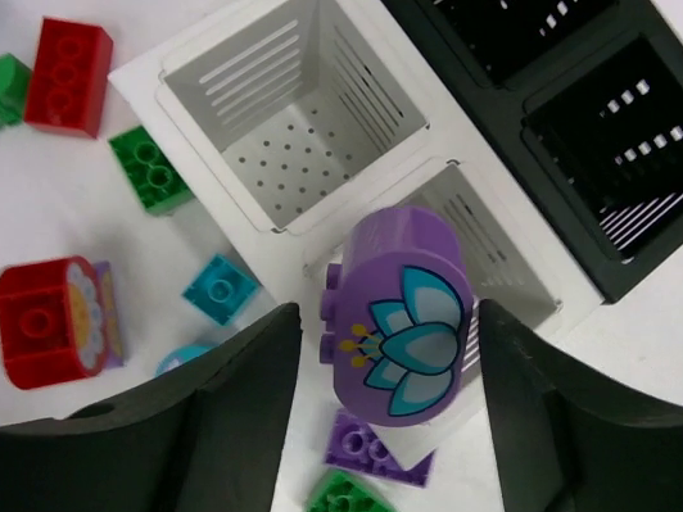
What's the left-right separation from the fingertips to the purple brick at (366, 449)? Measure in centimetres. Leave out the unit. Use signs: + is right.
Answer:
-1.8
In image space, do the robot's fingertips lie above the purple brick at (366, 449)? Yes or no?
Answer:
yes
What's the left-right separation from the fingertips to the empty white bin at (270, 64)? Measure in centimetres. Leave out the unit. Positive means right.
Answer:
-5.9
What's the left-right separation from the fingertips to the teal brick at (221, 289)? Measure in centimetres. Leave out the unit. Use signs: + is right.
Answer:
-10.2
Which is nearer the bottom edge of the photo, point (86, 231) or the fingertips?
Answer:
the fingertips
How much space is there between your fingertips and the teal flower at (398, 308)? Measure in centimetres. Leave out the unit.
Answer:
0.7
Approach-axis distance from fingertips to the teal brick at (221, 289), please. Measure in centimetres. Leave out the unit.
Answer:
9.0
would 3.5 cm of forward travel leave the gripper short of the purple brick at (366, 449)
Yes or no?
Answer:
no
